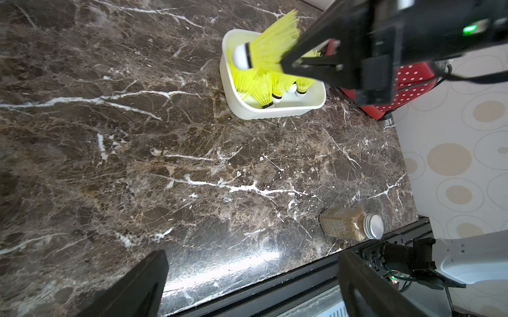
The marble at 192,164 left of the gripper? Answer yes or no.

Yes.

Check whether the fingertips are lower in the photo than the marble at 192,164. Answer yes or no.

Yes.

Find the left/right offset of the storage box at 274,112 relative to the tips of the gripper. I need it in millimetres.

Right by 46 millimetres.

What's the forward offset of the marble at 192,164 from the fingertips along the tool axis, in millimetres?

217 millimetres.

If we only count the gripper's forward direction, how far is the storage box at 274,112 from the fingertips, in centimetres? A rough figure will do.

30 centimetres.

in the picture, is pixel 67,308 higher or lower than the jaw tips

Lower.

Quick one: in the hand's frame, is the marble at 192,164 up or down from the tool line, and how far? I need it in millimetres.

Down by 65 millimetres.

